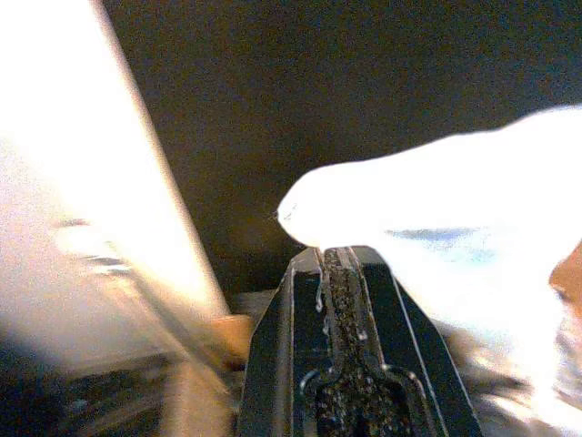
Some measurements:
What distance is there between the surface at x=127, y=383 and the surface at x=356, y=347?
906 millimeters
What's the z-distance of the surface at x=345, y=252 from the camera?
87 millimeters
Depth-wise, the surface at x=356, y=347 or the surface at x=127, y=383: which comes first?
the surface at x=356, y=347
how far the surface at x=361, y=351 from the surface at x=317, y=370
8 millimeters
